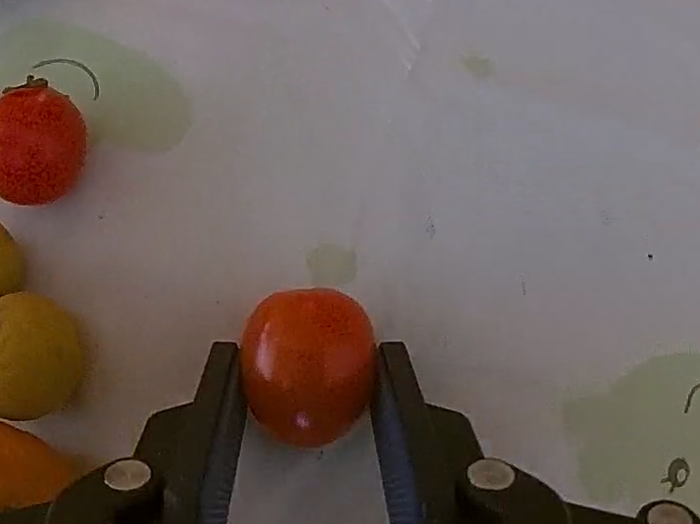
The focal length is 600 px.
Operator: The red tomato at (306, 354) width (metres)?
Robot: Roughly 0.025 m.
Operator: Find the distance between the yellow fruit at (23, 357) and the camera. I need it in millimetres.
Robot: It's 108 mm away.
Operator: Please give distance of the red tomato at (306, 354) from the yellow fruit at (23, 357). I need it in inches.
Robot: 2.2 in
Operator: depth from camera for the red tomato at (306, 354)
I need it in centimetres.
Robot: About 10.5 cm.
